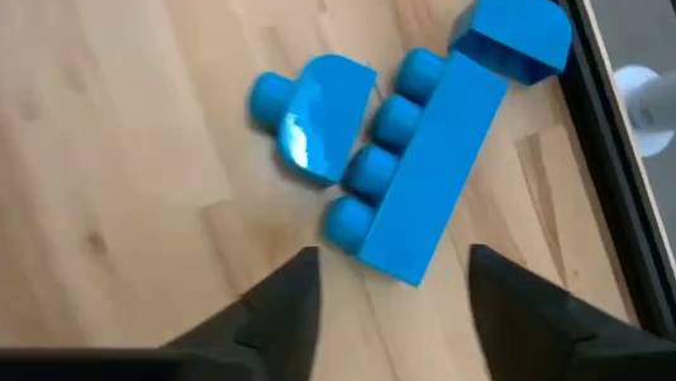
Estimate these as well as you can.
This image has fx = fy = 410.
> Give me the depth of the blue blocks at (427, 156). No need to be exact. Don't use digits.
nine inches
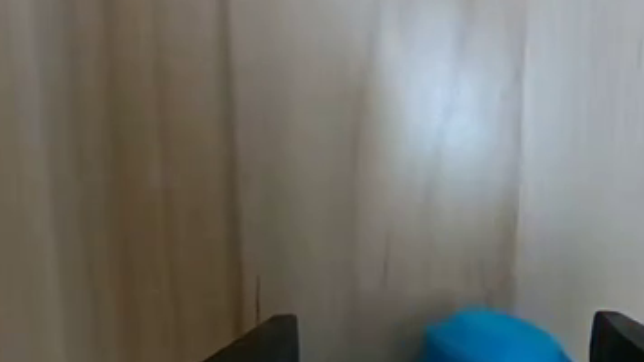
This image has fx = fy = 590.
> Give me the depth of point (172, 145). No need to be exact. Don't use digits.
four inches
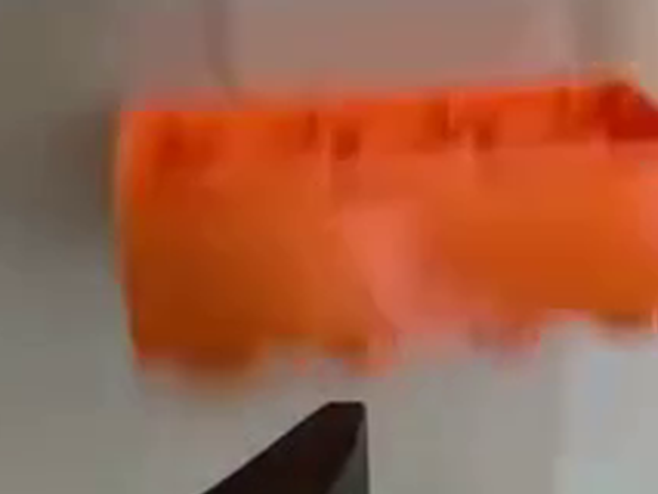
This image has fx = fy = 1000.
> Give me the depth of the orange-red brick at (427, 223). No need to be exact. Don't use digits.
four inches
